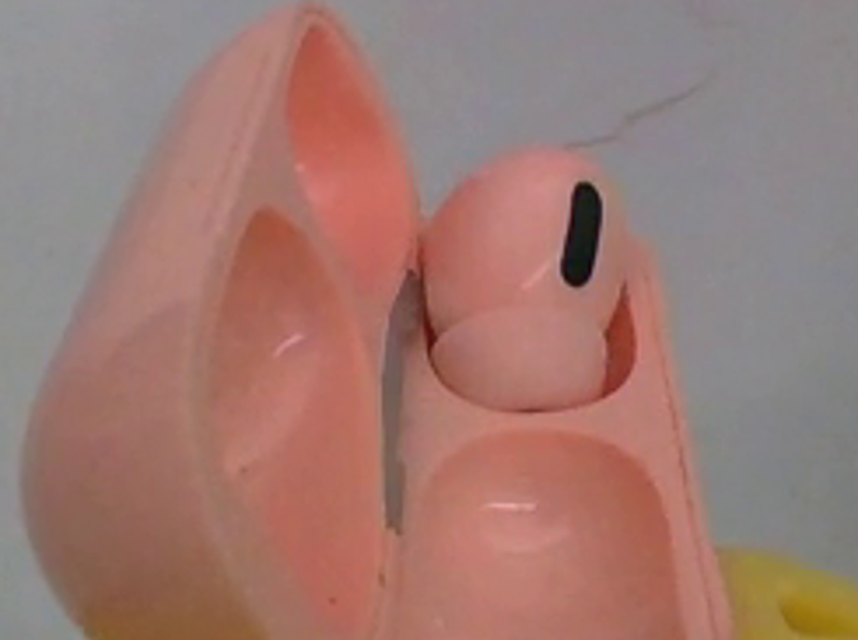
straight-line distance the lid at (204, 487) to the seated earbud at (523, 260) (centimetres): 3.7
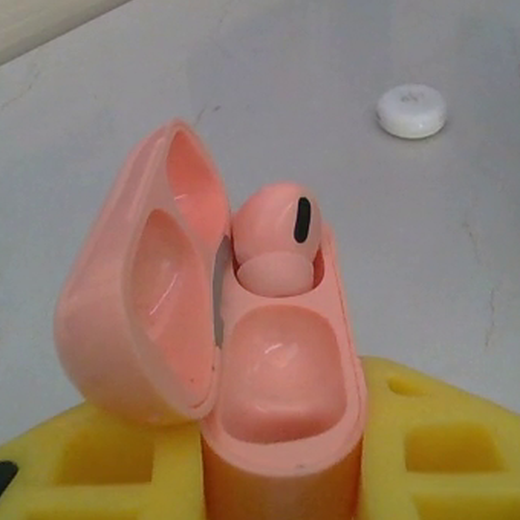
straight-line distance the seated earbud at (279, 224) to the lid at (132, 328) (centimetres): 4.0
